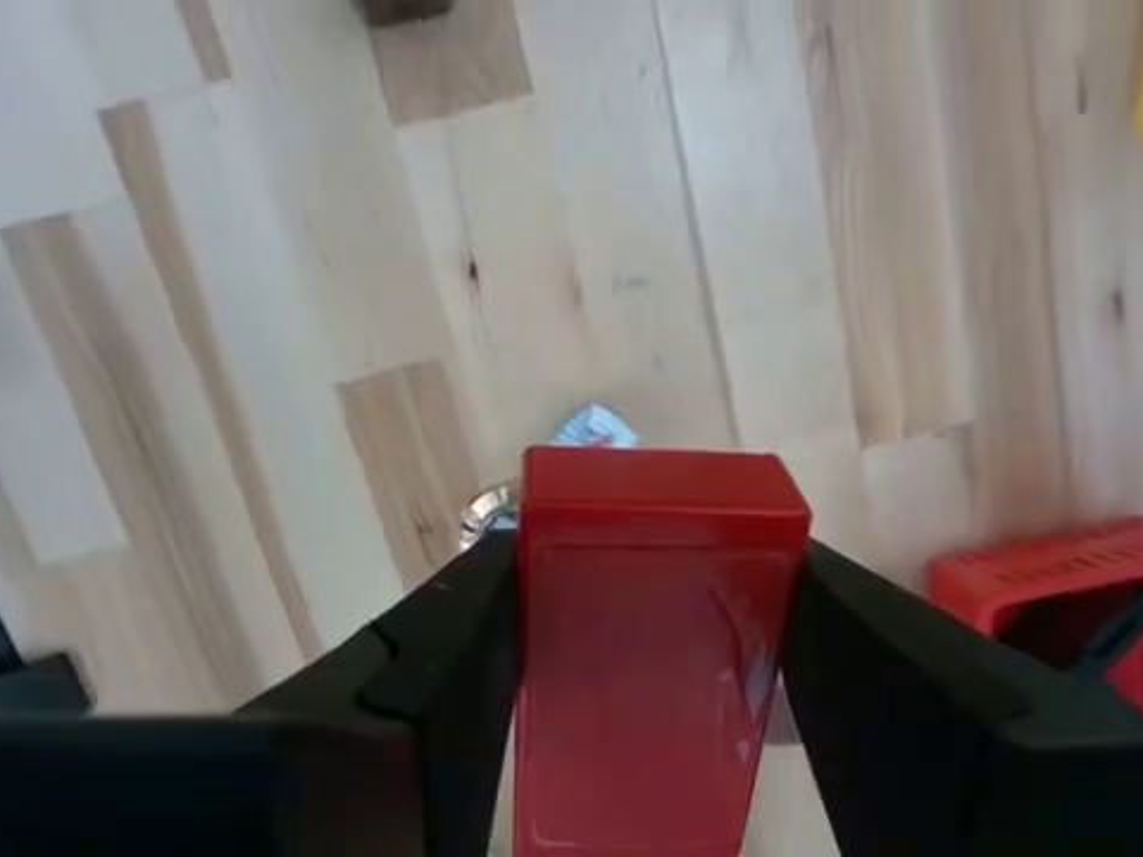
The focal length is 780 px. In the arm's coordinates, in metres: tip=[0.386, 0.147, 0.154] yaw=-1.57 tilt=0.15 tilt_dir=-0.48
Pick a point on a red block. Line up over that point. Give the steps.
Red block: at (658, 629)
Spot straight below the gripper: (651, 566)
Error right in the image ≈ -0.002 m
Error up in the image ≈ -0.002 m
Image right, in the arm's axes = (cos(yaw), sin(yaw)) = (cos(-1.57), sin(-1.57)) = (0.001, -1.000)
Image up, in the arm's axes = (-sin(yaw), cos(yaw)) = (1.000, 0.001)
Move = error right × image right + error up × image up = -0.002 × (0.001, -1.000) + (-0.002) × (1.000, 0.001) = (-0.002, 0.002) m
Target = tip + move = (0.386, 0.147) + (-0.002, 0.002) = (0.384, 0.149) m
Distance to move = √((-0.002)² + 0.002²) = 0.003 m
Lined up before the move (within 0.02 m)? 0.003 < 0.02, so yes
